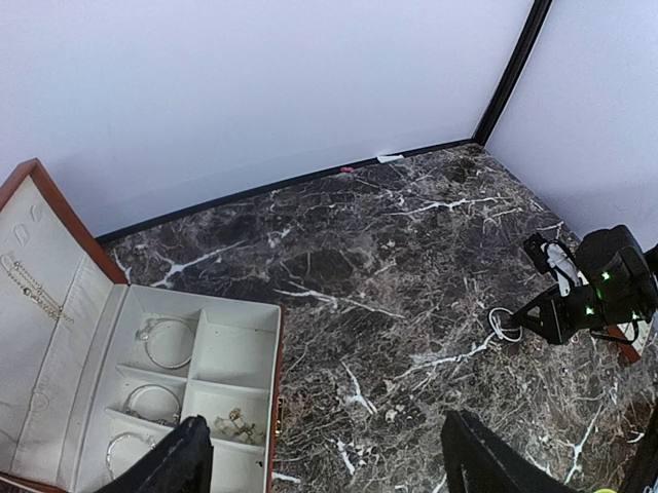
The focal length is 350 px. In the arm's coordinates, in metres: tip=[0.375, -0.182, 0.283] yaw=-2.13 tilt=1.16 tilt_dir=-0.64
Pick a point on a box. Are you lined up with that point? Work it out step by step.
Box: at (108, 359)
Going straight down, the gripper lands at: (276, 484)
Error right in the image ≈ -0.173 m
Error up in the image ≈ 0.090 m
Image right, in the arm's axes = (cos(yaw), sin(yaw)) = (cos(-2.13), sin(-2.13)) = (-0.531, -0.848)
Image up, in the arm's axes = (-sin(yaw), cos(yaw)) = (0.848, -0.531)
Move = error right × image right + error up × image up = -0.173 × (-0.531, -0.848) + 0.090 × (0.848, -0.531) = (0.168, 0.099) m
Target = tip + move = (0.375, -0.182) + (0.168, 0.099) = (0.543, -0.083) m
Distance to move = √(0.168² + 0.099²) = 0.195 m
Lined up (within 0.02 m)? 0.195 ≥ 0.02, so no
